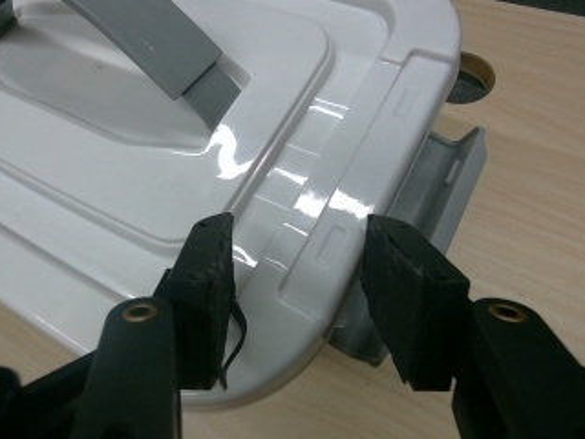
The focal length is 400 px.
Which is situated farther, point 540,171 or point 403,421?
point 540,171

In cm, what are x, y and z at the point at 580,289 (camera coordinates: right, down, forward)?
(15.5, 3.8, 22.5)

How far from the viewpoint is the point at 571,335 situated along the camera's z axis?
0.710 feet

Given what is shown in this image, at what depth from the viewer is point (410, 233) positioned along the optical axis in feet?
0.302

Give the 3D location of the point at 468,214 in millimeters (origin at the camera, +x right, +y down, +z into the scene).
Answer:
(107, -3, 249)

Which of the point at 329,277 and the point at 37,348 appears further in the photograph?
the point at 37,348

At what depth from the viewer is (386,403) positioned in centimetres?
21.0

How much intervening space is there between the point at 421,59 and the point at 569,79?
19.7 cm

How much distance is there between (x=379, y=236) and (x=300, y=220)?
1.16 inches

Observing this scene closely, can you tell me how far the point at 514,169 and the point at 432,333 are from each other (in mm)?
224

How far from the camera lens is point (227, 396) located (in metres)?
0.094

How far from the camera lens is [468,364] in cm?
7.0

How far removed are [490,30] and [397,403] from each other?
27.5 centimetres

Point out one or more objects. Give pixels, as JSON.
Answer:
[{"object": "grey latch", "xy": [443, 183]}, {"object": "lid", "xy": [105, 156]}]

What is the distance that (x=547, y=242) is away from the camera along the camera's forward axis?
238mm

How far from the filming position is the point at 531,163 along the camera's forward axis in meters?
0.259

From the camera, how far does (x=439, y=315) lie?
73mm

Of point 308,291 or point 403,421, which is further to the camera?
point 403,421
